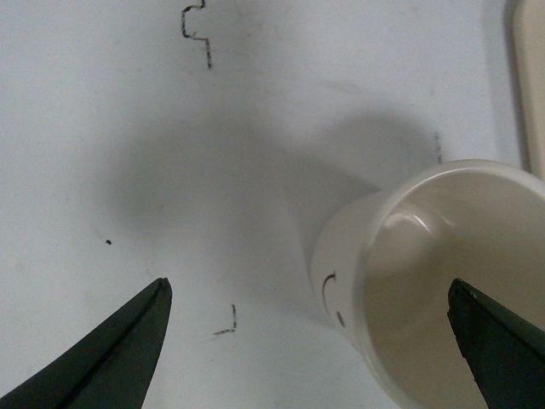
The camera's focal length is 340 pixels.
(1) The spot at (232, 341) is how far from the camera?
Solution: I'd estimate 0.189 meters.
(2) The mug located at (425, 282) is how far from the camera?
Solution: I'd estimate 0.201 meters.
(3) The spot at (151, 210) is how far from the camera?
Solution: I'd estimate 0.189 meters.
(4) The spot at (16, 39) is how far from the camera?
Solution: I'd estimate 0.188 meters.
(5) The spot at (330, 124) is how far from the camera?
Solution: I'd estimate 0.203 meters.
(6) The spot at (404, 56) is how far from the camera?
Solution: I'd estimate 0.211 meters.
